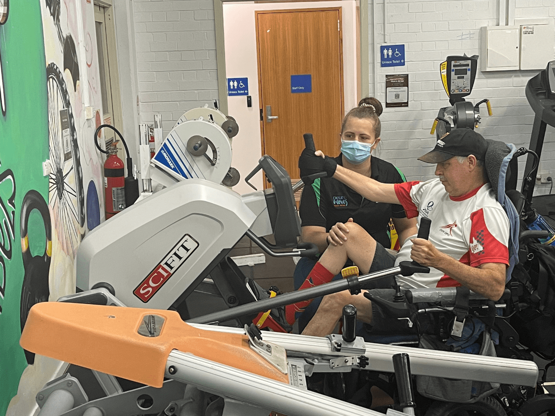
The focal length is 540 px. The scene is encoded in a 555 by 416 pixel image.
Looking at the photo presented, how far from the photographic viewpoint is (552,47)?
17.7 ft

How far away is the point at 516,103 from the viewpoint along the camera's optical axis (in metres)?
5.52

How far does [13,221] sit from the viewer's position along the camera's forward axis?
2.10 m

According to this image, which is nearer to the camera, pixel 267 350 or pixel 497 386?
pixel 267 350

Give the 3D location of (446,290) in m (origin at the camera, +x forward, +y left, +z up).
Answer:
(1.92, -0.60, -0.30)

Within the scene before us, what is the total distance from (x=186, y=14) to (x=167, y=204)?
4107 millimetres

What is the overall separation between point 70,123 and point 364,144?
1744 millimetres

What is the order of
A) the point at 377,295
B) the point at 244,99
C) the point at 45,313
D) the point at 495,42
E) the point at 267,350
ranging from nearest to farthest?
the point at 45,313 → the point at 267,350 → the point at 377,295 → the point at 495,42 → the point at 244,99

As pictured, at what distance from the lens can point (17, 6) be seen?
2.34 metres

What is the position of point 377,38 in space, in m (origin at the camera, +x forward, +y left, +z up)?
(5.38, -1.00, 1.70)

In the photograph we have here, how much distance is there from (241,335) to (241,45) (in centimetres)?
560

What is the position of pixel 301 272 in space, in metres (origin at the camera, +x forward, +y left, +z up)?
(2.66, -0.12, -0.32)

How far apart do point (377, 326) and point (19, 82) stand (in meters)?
1.82

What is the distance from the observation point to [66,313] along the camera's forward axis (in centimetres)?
119

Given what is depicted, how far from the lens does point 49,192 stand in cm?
266

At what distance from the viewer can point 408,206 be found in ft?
8.30

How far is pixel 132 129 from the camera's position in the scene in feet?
16.9

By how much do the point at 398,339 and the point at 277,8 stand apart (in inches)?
204

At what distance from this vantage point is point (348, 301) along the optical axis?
2.20 metres

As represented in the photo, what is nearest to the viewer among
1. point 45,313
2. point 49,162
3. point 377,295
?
point 45,313

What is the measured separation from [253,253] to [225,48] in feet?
9.56

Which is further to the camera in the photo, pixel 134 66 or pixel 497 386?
pixel 134 66

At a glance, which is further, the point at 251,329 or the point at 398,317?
the point at 398,317
